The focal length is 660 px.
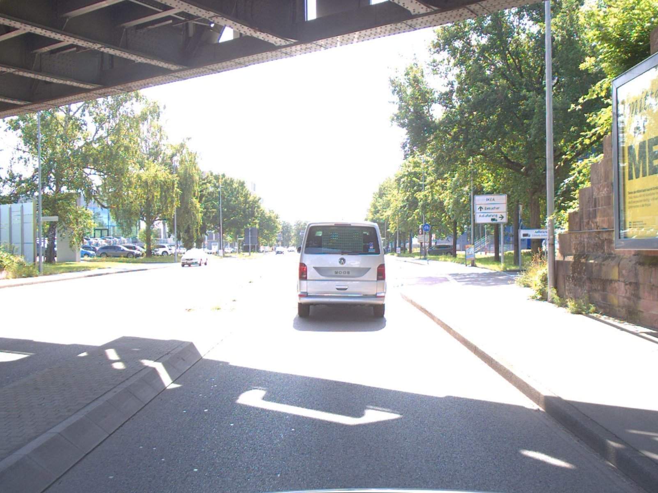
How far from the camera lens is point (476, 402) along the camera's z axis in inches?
259

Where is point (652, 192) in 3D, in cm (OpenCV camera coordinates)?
(497, -79, 1003)

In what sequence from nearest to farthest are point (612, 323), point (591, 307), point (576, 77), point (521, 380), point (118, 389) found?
1. point (118, 389)
2. point (521, 380)
3. point (612, 323)
4. point (576, 77)
5. point (591, 307)

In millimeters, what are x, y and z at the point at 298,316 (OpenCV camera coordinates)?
(-606, 1341, 13312)

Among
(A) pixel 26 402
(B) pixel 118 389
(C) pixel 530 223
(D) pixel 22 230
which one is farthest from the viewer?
(D) pixel 22 230

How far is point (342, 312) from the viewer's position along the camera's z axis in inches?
504

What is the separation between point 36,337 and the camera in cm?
1190

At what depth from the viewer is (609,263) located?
1214cm

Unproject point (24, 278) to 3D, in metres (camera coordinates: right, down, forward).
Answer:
(-16.02, 1.63, 35.68)

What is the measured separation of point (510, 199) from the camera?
4055 centimetres

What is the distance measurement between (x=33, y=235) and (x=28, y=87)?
77.8ft

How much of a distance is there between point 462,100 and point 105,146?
28401 millimetres

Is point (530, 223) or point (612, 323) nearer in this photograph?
point (612, 323)

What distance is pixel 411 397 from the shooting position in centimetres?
674

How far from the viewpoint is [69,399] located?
5947 millimetres

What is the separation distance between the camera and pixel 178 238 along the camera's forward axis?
259 ft

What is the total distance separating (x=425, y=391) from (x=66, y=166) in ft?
157

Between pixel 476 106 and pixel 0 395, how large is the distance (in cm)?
2795

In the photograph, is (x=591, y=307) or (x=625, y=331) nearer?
(x=625, y=331)

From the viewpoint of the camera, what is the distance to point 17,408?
18.3 feet

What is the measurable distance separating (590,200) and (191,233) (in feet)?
208

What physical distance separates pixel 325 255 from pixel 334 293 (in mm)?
711

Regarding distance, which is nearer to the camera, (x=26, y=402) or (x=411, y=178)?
(x=26, y=402)
